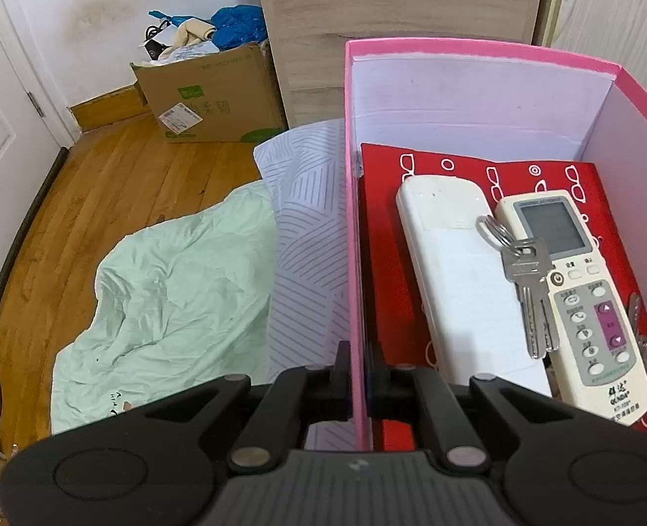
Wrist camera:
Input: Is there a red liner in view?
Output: Yes.
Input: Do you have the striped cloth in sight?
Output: Yes.
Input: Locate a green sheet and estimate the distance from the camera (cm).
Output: (165, 300), 62 cm
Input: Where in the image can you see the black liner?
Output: I don't see any black liner in this image.
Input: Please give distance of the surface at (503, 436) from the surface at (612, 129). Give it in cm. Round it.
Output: About 27 cm.
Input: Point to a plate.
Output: I can't see the plate here.
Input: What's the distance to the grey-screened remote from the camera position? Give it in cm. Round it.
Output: About 15 cm.
